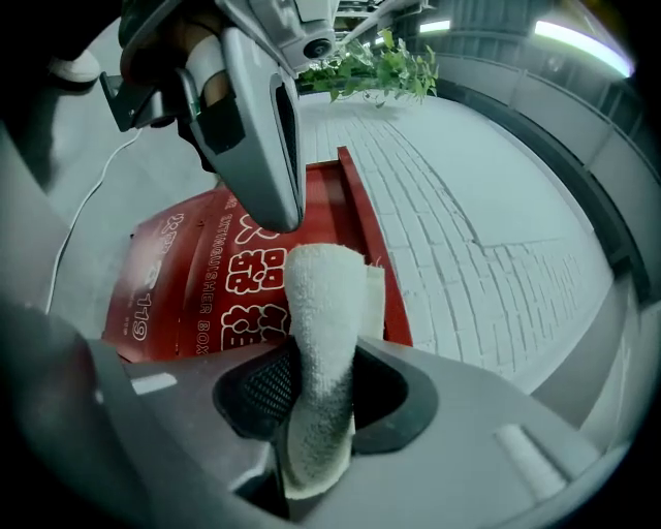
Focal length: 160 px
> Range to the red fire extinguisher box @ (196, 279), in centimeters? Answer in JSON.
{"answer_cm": 16}
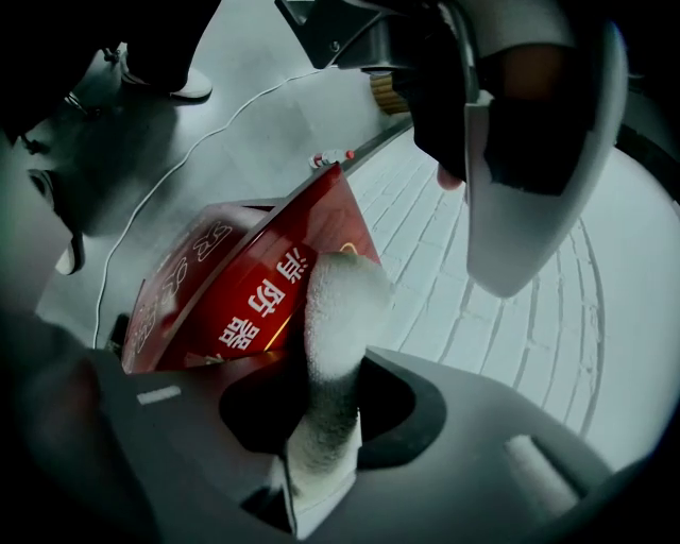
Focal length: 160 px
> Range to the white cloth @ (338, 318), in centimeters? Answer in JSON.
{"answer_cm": 8}
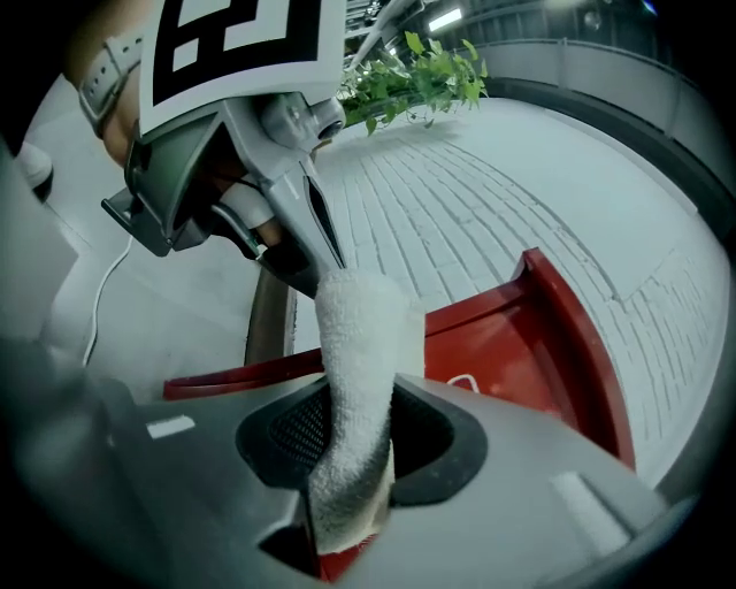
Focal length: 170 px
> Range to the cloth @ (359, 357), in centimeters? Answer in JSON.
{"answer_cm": 8}
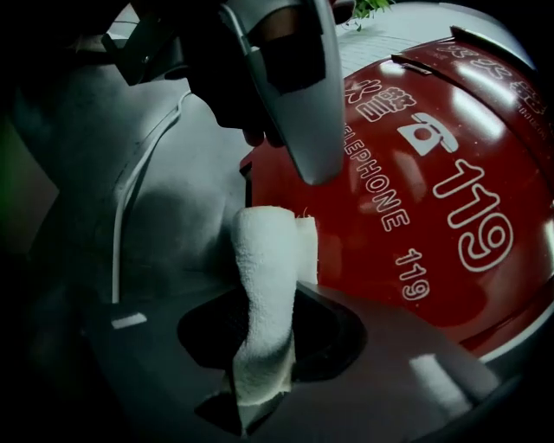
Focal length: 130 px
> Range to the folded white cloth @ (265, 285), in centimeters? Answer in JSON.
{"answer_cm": 8}
